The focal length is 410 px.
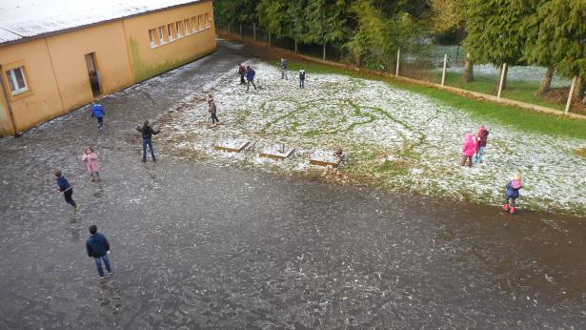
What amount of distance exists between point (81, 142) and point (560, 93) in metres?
24.7

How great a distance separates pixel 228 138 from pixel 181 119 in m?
3.90

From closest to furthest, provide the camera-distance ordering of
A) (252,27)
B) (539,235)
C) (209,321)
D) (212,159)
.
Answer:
(209,321) → (539,235) → (212,159) → (252,27)

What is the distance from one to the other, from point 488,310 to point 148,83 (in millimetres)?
25027

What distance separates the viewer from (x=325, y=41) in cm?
3300

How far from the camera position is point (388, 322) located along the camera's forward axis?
29.0 feet

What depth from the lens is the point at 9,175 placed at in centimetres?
1548

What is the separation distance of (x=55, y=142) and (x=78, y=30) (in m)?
7.31

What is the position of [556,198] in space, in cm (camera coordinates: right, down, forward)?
(860, 110, 1351)

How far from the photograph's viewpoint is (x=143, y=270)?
1053cm

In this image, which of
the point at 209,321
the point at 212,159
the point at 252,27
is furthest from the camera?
the point at 252,27

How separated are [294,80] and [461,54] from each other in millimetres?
16768

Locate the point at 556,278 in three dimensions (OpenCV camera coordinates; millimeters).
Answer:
(6433, 2752, 10109)

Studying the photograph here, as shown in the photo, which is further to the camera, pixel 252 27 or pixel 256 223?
pixel 252 27

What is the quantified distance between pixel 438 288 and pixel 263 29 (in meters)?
36.1

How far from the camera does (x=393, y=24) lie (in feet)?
92.3

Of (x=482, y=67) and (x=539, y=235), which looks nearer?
(x=539, y=235)

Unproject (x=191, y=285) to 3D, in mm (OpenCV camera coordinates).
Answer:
(-2454, 2901, 9984)

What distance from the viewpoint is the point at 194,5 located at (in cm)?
3412

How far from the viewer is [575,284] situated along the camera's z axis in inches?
390

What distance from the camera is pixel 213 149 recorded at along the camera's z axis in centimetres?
1784

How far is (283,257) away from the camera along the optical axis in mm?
10938

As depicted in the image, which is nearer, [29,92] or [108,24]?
[29,92]
